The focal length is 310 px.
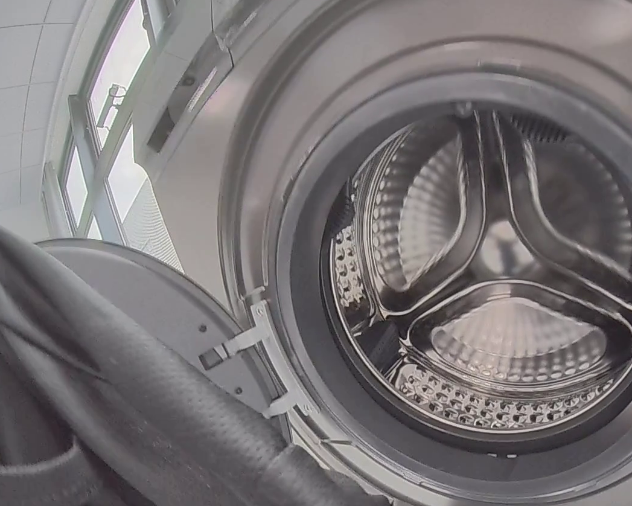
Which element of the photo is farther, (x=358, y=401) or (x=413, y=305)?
(x=413, y=305)

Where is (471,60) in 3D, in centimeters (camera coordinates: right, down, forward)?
(7.7, -11.0, 15.1)

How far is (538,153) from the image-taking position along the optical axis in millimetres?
364

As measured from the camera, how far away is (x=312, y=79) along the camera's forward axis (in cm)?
22.3

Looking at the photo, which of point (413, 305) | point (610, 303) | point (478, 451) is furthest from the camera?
point (413, 305)

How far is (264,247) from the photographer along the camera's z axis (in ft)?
0.956

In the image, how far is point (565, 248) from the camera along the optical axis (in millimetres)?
346

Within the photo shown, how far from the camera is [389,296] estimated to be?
1.840 ft

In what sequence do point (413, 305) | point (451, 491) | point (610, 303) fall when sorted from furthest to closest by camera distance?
1. point (413, 305)
2. point (610, 303)
3. point (451, 491)

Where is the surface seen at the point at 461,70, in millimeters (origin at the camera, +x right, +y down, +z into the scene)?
(73, -103, 154)

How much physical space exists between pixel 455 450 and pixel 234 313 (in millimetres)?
272

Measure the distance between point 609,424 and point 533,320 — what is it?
27.1cm

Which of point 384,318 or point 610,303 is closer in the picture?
point 610,303

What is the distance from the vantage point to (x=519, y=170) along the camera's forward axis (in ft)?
1.229

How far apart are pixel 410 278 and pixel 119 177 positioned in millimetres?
2487

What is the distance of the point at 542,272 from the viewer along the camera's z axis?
0.372m

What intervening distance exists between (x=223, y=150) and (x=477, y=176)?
32.9 centimetres

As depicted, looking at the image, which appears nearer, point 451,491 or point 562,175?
point 451,491

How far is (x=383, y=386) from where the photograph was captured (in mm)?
321

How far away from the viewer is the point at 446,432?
10.49 inches

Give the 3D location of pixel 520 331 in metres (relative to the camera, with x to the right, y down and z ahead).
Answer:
(0.318, 0.110, 0.414)

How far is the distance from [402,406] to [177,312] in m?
0.250

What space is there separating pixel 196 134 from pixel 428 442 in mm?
380
